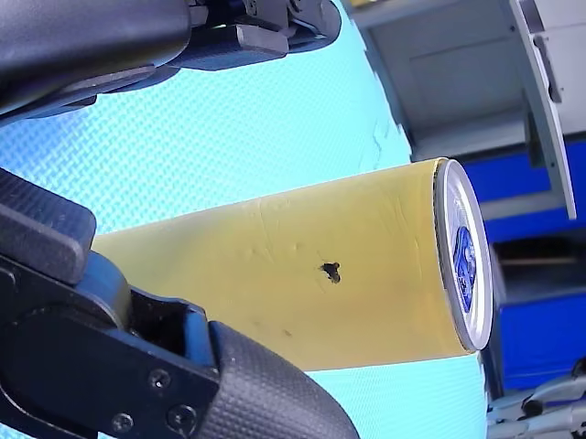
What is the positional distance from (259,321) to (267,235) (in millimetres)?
24

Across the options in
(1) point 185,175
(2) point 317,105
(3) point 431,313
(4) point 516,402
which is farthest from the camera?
(4) point 516,402

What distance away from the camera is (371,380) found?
0.45 m

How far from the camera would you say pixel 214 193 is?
30.7cm

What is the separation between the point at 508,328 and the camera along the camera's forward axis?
105.58 inches

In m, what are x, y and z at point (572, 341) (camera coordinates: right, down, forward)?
(1.481, 0.451, 2.513)

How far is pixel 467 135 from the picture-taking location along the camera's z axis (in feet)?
7.64

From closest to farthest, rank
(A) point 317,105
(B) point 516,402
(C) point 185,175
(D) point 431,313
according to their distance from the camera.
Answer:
(D) point 431,313
(C) point 185,175
(A) point 317,105
(B) point 516,402

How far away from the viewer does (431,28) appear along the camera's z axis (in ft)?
7.02

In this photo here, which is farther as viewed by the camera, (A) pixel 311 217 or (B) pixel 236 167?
(B) pixel 236 167

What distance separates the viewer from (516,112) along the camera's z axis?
2.17m

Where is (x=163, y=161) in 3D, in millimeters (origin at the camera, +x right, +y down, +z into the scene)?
(-42, -38, 279)

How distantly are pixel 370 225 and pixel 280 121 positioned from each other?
22.3cm

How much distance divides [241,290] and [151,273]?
0.03 m

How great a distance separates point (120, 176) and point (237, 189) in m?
0.08

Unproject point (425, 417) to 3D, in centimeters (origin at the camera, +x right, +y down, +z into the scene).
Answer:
(15.6, 16.0, 54.1)

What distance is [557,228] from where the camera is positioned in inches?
92.25

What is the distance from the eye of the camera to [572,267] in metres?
2.60

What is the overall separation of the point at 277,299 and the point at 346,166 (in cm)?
29.2

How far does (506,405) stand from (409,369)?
170.8 centimetres

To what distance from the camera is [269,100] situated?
1.191 ft

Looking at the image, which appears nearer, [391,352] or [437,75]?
[391,352]

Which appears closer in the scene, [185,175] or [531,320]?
[185,175]
